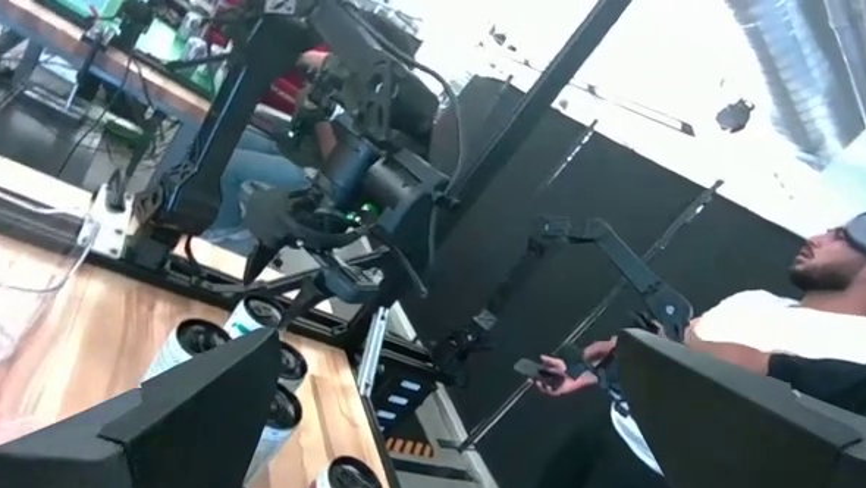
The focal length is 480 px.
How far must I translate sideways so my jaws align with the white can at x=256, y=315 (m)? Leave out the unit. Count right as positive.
-0.174

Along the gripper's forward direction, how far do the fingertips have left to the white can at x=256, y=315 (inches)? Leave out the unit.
14.0

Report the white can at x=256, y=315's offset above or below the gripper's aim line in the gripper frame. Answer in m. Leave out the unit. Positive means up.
-0.162

